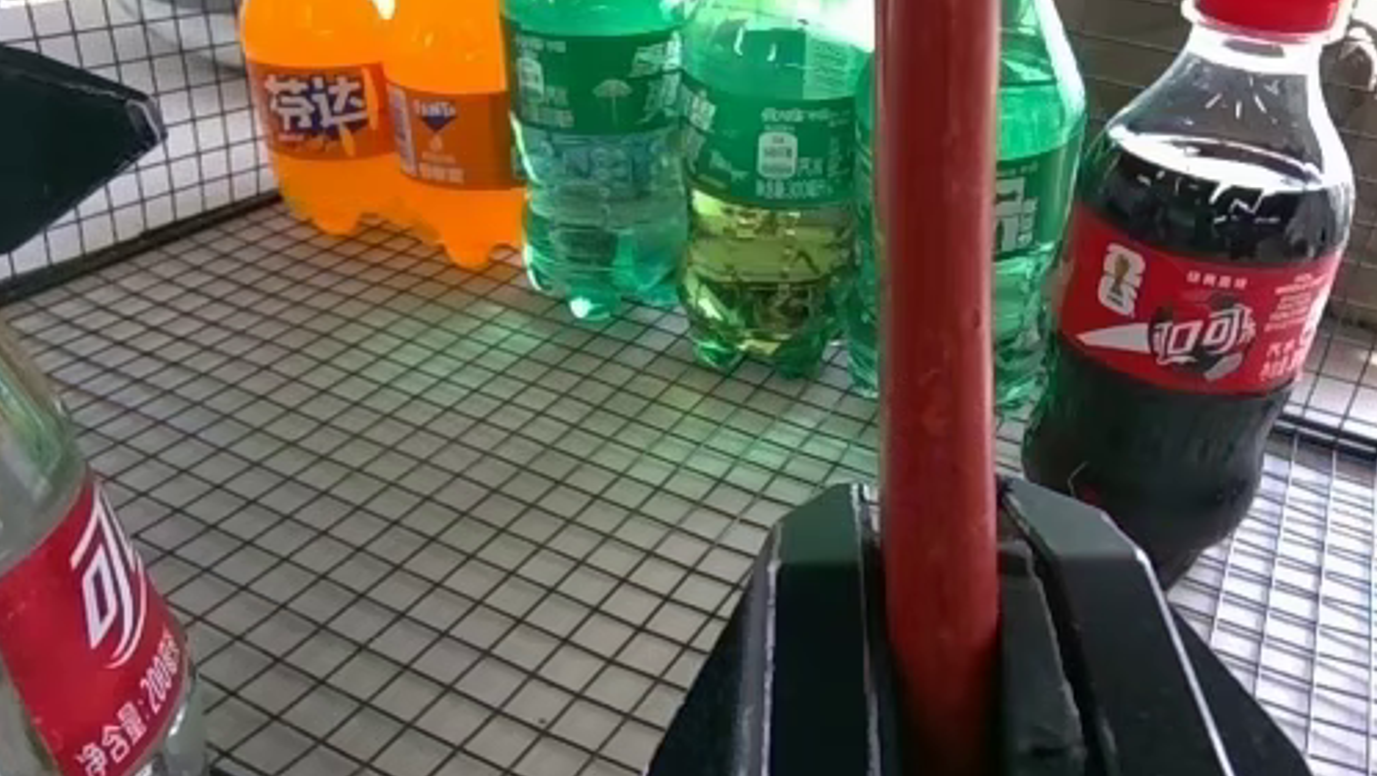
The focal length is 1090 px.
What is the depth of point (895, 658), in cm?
6.8
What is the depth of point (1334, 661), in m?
0.267
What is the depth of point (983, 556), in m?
0.067
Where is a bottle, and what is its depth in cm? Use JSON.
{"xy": [1215, 189], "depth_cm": 22.3}
